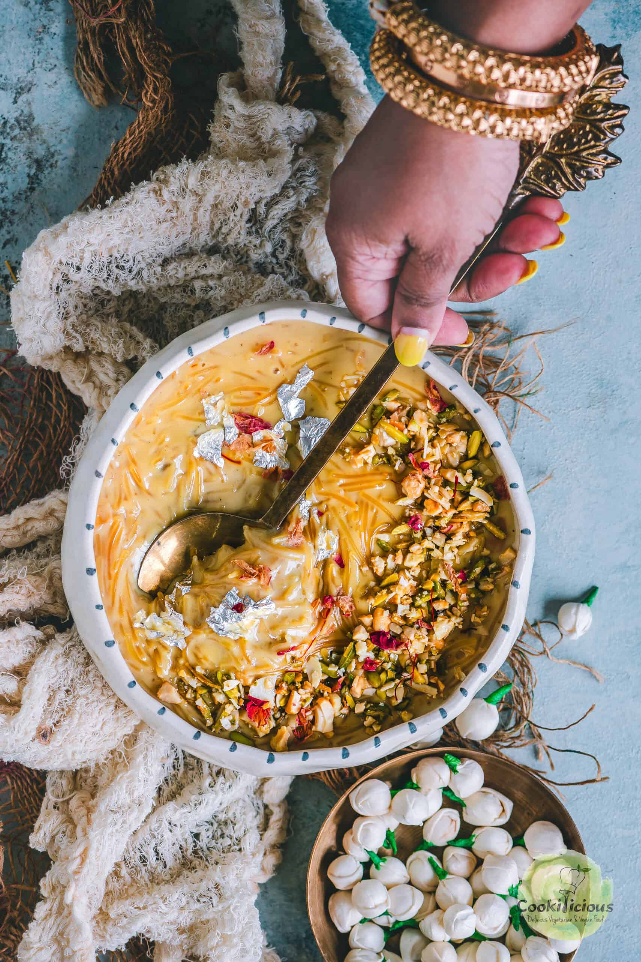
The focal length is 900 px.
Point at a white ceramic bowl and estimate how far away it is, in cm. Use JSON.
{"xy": [89, 582], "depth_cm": 38.7}
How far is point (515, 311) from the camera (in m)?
0.464
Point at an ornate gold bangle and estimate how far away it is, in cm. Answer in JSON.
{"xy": [454, 103], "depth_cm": 28.1}
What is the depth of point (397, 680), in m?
0.442
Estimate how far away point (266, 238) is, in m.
0.441
